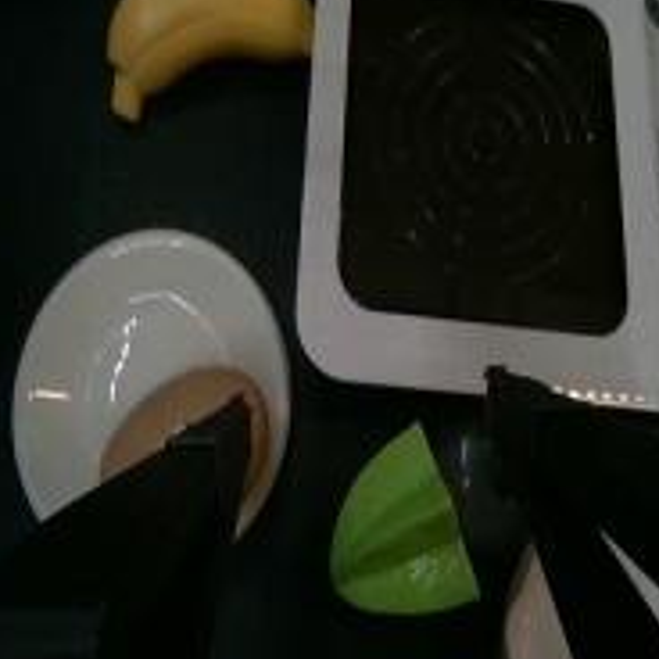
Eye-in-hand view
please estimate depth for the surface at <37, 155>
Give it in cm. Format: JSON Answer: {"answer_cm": 23.5}
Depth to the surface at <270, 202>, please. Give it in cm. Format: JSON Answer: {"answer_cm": 23.6}
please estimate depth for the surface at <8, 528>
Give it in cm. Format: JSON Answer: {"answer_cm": 20.8}
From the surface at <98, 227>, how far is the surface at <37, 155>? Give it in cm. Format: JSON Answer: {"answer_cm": 3.6}
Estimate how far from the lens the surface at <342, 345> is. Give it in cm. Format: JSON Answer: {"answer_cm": 19.6}
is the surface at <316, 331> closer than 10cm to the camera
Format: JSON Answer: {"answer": false}
